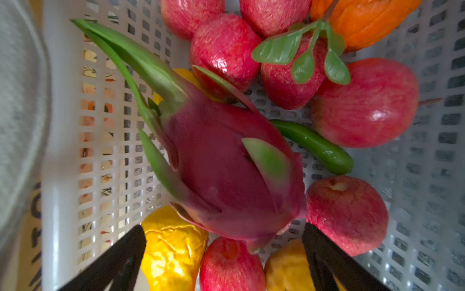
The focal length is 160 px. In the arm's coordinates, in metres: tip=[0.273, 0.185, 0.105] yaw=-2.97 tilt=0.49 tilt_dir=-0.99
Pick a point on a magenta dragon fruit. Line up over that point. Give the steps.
Magenta dragon fruit: pixel (221, 176)
Where the gripper would land: (224, 229)
Offset right in the image ≈ -0.001 m
Offset up in the image ≈ 0.032 m
Image right, in the arm's axes = (cos(yaw), sin(yaw)) = (cos(-2.97), sin(-2.97)) = (-0.985, -0.171)
Image up, in the arm's axes = (-sin(yaw), cos(yaw)) = (0.171, -0.985)
Move = offset right × image right + offset up × image up = -0.001 × (-0.985, -0.171) + 0.032 × (0.171, -0.985) = (0.006, -0.031) m
New position = tip + move = (0.273, 0.185) + (0.006, -0.031) = (0.279, 0.154) m
Length of the move = √(0.006² + (-0.031)²) = 0.032 m
Already lined up (within 0.02 m)? 0.032 ≥ 0.02, so no
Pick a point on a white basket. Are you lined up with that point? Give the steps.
White basket: pixel (60, 150)
Where the gripper would land: (224, 229)
Offset right in the image ≈ -0.104 m
Offset up in the image ≈ 0.045 m
Image right, in the arm's axes = (cos(yaw), sin(yaw)) = (cos(-2.97), sin(-2.97)) = (-0.985, -0.171)
Image up, in the arm's axes = (-sin(yaw), cos(yaw)) = (0.171, -0.985)
Move = offset right × image right + offset up × image up = -0.104 × (-0.985, -0.171) + 0.045 × (0.171, -0.985) = (0.110, -0.027) m
New position = tip + move = (0.273, 0.185) + (0.110, -0.027) = (0.383, 0.158) m
Length of the move = √(0.110² + (-0.027)²) = 0.113 m
Lined up (within 0.02 m)? 0.113 ≥ 0.02, so no
